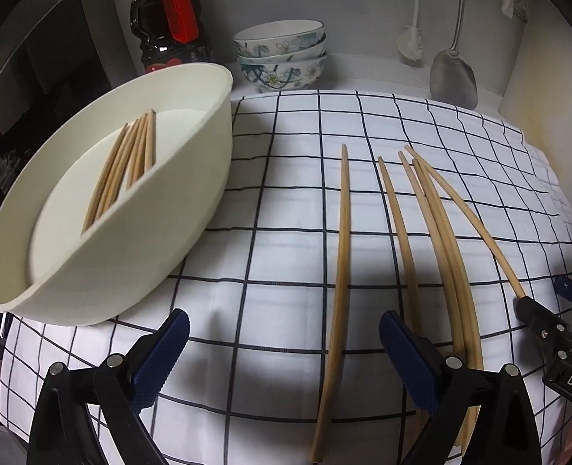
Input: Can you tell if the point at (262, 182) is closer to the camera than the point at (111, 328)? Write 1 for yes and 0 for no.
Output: 0
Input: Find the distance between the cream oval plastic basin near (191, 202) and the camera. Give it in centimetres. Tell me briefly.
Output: About 12.0 centimetres.
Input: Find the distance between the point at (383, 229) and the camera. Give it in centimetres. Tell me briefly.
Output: Roughly 15.6 centimetres.
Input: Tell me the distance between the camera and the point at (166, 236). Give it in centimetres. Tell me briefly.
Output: 11.1 centimetres.
